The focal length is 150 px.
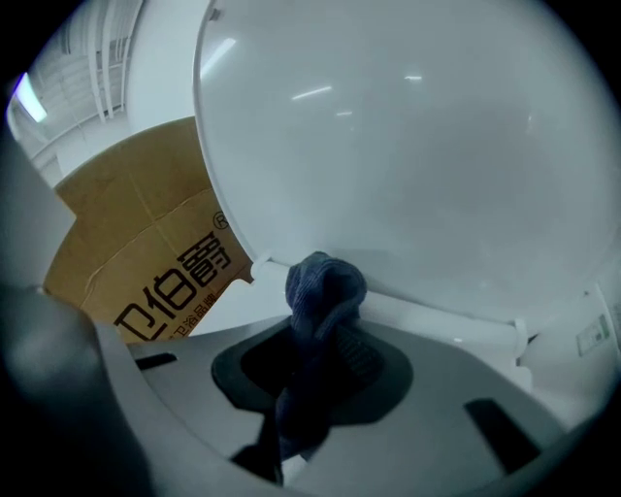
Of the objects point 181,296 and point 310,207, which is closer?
point 310,207

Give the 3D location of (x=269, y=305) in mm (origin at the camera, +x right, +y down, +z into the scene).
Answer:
(-53, 69, 160)

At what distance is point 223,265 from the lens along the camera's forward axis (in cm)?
27.5

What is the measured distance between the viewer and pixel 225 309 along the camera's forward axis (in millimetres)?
163

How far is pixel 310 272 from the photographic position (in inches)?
3.63

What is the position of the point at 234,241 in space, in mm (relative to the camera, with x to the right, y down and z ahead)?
(-170, -10, 288)

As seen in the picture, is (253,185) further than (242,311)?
No

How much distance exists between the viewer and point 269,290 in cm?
17.0

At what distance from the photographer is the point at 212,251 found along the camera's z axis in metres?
0.249

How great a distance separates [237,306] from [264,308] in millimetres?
39

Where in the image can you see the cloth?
[325, 286]

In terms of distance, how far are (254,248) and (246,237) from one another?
19 mm

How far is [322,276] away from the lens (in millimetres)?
90

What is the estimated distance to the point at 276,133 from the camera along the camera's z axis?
8.6 centimetres

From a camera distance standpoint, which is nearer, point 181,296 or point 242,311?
point 242,311

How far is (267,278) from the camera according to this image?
0.178 m

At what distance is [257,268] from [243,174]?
4.63 inches

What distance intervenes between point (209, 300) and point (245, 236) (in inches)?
7.30
